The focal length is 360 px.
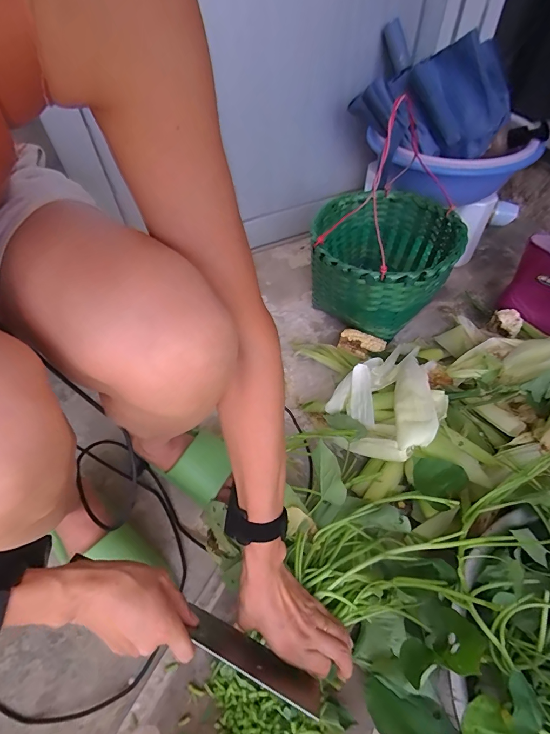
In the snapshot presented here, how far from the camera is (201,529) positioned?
0.56 meters

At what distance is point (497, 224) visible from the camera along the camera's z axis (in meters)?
1.03

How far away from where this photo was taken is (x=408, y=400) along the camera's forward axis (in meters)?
0.57

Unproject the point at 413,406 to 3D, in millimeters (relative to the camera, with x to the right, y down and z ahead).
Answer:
(215, 61, 562)

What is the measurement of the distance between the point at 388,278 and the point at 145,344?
1.653ft

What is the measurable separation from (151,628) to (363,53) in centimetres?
97.1

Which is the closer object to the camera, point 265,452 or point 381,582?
point 265,452

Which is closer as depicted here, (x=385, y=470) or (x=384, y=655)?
(x=384, y=655)

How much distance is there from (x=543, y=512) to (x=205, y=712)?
1.530ft

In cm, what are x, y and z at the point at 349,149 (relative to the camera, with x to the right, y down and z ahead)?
(16.5, -47.9, 80.0)

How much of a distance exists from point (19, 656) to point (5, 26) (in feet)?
2.12

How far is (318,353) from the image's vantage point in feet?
2.37

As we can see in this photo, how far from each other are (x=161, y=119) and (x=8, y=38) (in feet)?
0.21

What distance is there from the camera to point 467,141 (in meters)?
0.71

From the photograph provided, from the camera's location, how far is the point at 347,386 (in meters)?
0.64

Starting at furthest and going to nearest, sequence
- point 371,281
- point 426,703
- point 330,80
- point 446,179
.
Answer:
point 330,80, point 446,179, point 371,281, point 426,703

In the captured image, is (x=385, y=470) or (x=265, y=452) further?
(x=385, y=470)

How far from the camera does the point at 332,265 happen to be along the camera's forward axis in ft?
2.07

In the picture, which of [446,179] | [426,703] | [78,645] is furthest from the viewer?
[446,179]

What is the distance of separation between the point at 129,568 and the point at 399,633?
323 mm

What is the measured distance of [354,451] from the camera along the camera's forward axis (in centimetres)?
58.8

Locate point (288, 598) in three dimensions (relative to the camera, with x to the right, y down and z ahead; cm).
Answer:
(1.4, 25.0, 39.1)

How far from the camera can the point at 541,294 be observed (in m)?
0.69
